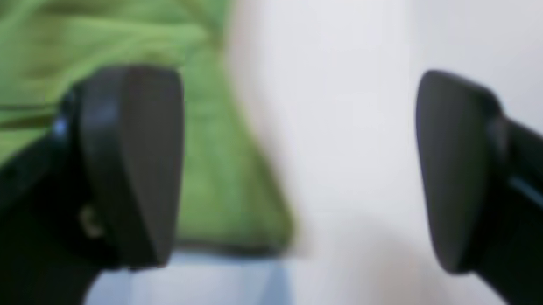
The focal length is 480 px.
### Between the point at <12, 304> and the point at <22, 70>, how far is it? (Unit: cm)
Just about 13.6 centimeters.

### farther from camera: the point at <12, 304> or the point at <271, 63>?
The point at <271, 63> lies farther out.

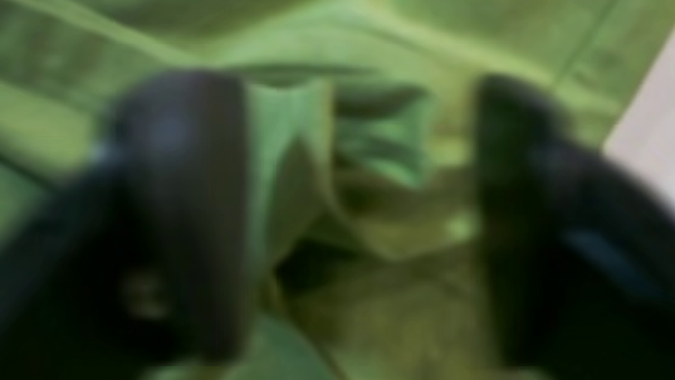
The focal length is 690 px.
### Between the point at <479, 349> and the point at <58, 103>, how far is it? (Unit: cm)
Just about 10.6 centimeters.

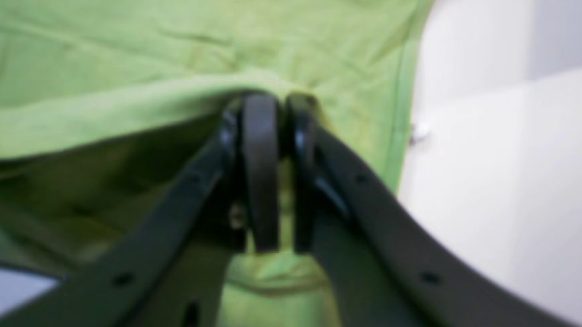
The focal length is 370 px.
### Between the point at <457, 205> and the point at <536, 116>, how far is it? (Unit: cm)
Just about 8.0 centimeters.

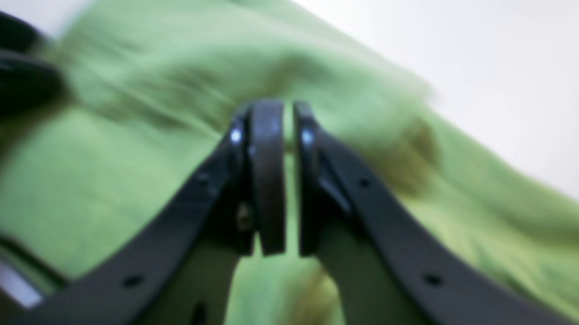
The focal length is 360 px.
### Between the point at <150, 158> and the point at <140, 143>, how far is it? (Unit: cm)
Just about 1.2 centimeters.

